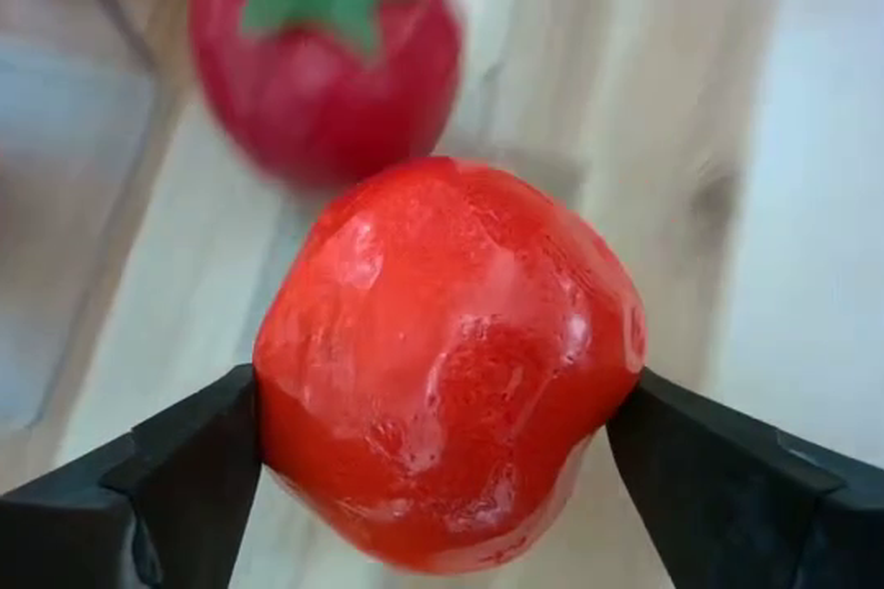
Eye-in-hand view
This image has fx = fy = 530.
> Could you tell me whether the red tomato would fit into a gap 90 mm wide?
yes
